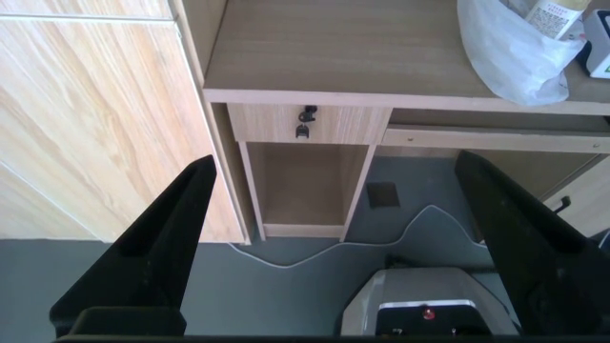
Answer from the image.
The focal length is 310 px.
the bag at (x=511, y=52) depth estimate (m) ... 0.469
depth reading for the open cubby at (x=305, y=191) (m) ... 1.074
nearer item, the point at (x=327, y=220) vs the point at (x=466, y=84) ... point at (x=466, y=84)
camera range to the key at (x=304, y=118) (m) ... 0.539
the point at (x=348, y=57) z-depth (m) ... 0.553
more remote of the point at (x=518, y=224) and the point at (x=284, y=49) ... point at (x=284, y=49)
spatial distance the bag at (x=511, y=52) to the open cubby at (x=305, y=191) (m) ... 0.724
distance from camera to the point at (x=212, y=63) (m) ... 0.524
